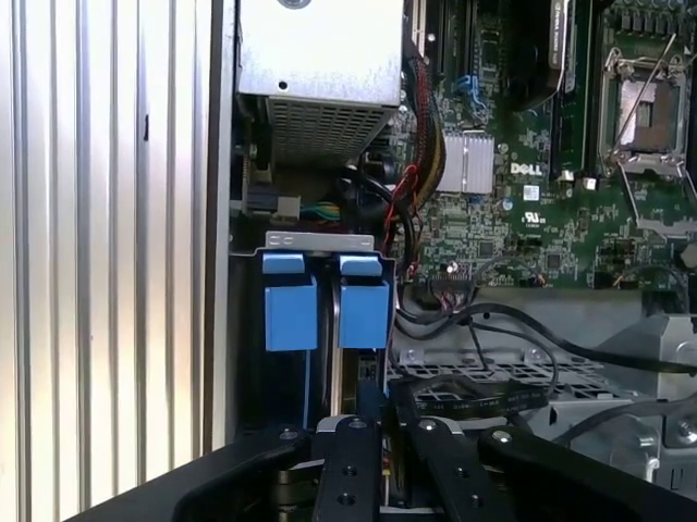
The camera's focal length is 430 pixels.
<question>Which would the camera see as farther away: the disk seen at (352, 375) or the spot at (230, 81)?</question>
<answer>The disk seen at (352, 375)</answer>
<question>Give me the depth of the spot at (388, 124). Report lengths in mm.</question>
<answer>309 millimeters</answer>
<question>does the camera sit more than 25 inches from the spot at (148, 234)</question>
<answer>Nope</answer>
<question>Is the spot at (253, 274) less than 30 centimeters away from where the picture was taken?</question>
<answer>Yep</answer>
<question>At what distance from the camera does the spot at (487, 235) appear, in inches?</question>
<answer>13.0 inches</answer>
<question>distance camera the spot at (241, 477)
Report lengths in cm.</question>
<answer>8.7 centimeters</answer>
